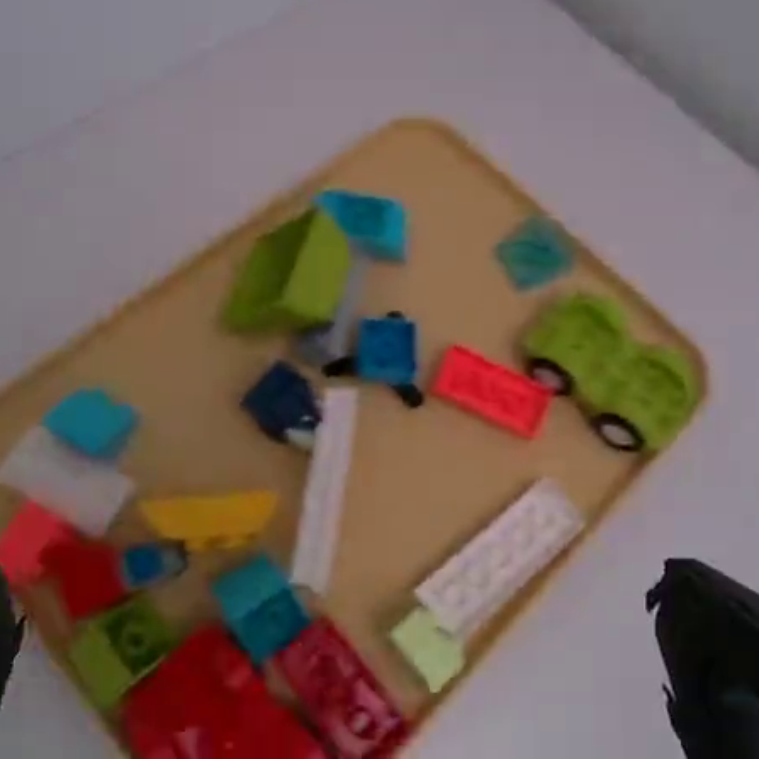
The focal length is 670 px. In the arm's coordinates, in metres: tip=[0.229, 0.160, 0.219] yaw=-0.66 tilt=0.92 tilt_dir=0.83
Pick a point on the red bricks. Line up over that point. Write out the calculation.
Red bricks: pixel (211, 700)
Spot straight below the gripper: (284, 659)
Gap right in the image ~ -0.032 m
Gap up in the image ~ -0.016 m
Image right, in the arm's axes = (cos(yaw), sin(yaw)) = (cos(-0.66), sin(-0.66)) = (0.790, -0.613)
Image up, in the arm's axes = (-sin(yaw), cos(yaw)) = (0.613, 0.790)
Move = gap right * image right + gap up * image up = -0.032 * (0.790, -0.613) + (-0.016) * (0.613, 0.790) = (-0.035, 0.007) m
Goal = tip + move = (0.229, 0.160) + (-0.035, 0.007) = (0.194, 0.167) m
Distance to move = sqrt((-0.035)**2 + 0.007**2) = 0.036 m
Lined up before moving (within 0.02 m)? 0.036 >= 0.02, so no
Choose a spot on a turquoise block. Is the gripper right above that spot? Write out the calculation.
Turquoise block: pixel (364, 221)
Spot straight below the gripper: (284, 659)
Gap right in the image ~ 0.040 m
Gap up in the image ~ 0.241 m
Image right, in the arm's axes = (cos(yaw), sin(yaw)) = (cos(-0.66), sin(-0.66)) = (0.790, -0.613)
Image up, in the arm's axes = (-sin(yaw), cos(yaw)) = (0.613, 0.790)
Move = gap right * image right + gap up * image up = 0.040 * (0.790, -0.613) + 0.241 * (0.613, 0.790) = (0.179, 0.166) m
Goal = tip + move = (0.229, 0.160) + (0.179, 0.166) = (0.408, 0.326) m
Distance to move = sqrt(0.179**2 + 0.166**2) = 0.244 m
Lined up (within 0.02 m)? 0.244 >= 0.02, so no
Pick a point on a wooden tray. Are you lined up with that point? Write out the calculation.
Wooden tray: pixel (416, 158)
Spot straight below the gripper: (284, 659)
Gap right in the image ~ 0.079 m
Gap up in the image ~ 0.311 m
Image right, in the arm's axes = (cos(yaw), sin(yaw)) = (cos(-0.66), sin(-0.66)) = (0.790, -0.613)
Image up, in the arm's axes = (-sin(yaw), cos(yaw)) = (0.613, 0.790)
Move = gap right * image right + gap up * image up = 0.079 * (0.790, -0.613) + 0.311 * (0.613, 0.790) = (0.253, 0.197) m
Goal = tip + move = (0.229, 0.160) + (0.253, 0.197) = (0.482, 0.357) m
Distance to move = sqrt(0.253**2 + 0.197**2) = 0.321 m
Lined up (within 0.02 m)? 0.321 >= 0.02, so no
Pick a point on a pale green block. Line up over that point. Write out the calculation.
Pale green block: pixel (427, 647)
Spot straight below the gripper: (284, 659)
Gap right in the image ~ 0.064 m
Gap up in the image ~ 0.005 m
Image right, in the arm's axes = (cos(yaw), sin(yaw)) = (cos(-0.66), sin(-0.66)) = (0.790, -0.613)
Image up, in the arm's axes = (-sin(yaw), cos(yaw)) = (0.613, 0.790)
Move = gap right * image right + gap up * image up = 0.064 * (0.790, -0.613) + 0.005 * (0.613, 0.790) = (0.054, -0.035) m
Goal = tip + move = (0.229, 0.160) + (0.054, -0.035) = (0.283, 0.125) m
Distance to move = sqrt(0.054**2 + (-0.035)**2) = 0.064 m
Lined up before moving (within 0.02 m)? 0.064 >= 0.02, so no
